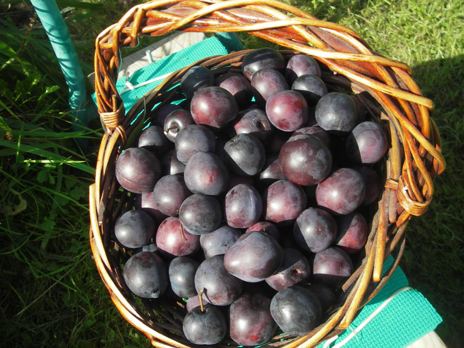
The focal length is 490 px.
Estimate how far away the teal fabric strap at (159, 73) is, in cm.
69.7
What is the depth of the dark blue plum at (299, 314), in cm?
39.8
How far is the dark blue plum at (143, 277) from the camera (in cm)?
43.6
